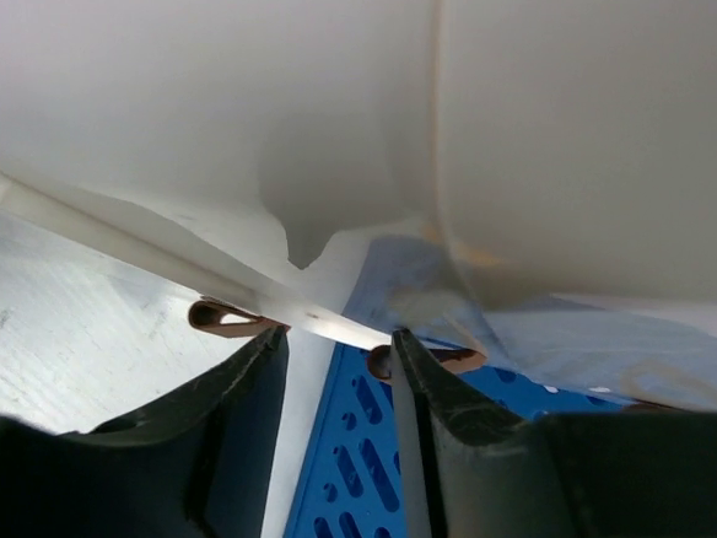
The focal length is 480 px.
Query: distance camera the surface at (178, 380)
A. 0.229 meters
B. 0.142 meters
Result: A
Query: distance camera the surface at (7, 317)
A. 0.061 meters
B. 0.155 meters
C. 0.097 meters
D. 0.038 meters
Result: B
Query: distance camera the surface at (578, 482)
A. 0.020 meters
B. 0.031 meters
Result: B
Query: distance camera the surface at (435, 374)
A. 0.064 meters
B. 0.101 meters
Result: B
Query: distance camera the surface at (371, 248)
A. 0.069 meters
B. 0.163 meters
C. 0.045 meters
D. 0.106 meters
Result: D
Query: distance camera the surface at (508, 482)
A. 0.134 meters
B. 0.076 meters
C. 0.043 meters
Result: C
